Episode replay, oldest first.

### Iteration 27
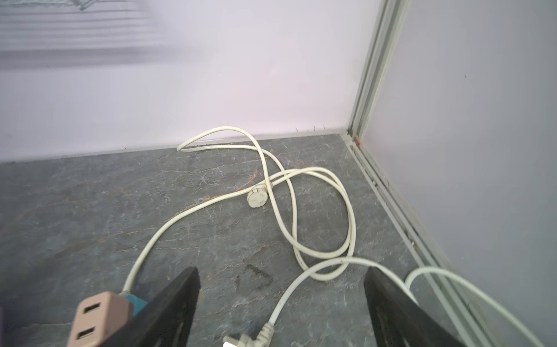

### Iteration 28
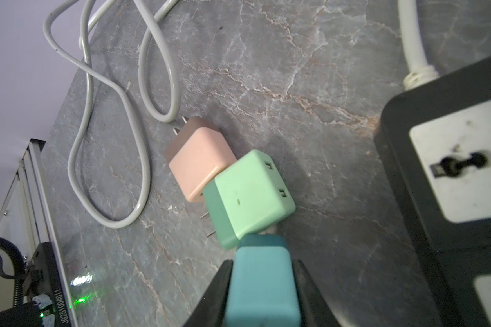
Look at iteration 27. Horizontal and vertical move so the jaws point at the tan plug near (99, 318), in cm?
15.5 centimeters left / 9.8 centimeters down.

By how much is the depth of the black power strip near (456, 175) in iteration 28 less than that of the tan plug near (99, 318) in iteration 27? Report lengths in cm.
10.3 centimeters.

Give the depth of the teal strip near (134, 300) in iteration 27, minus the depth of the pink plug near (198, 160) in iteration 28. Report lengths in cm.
9.1 centimeters.

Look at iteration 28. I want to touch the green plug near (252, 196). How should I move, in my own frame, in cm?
0.4 centimeters left / 2.4 centimeters up / 2.6 centimeters forward.

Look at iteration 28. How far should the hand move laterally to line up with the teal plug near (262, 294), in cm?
0.1 centimeters right.

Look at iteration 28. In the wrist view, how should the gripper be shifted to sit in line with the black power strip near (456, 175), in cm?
6.9 centimeters right / 5.4 centimeters up.

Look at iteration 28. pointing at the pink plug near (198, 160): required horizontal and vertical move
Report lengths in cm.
4.0 centimeters left / 3.1 centimeters up.

